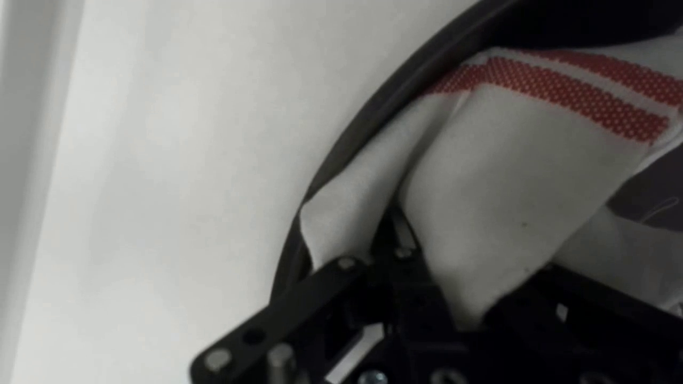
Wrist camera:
[request] Quick one: point <228, 205> nearer the lens than the towel near <496, 187>? Format: JSON
[reply] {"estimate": false}
[request] Quick one: point <20, 250> nearer the lens than point <602, 121>? Format: JSON
[reply] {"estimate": false}
[request] Quick one: point <348, 61> nearer the lens than point <474, 151>? Format: JSON
[reply] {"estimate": false}
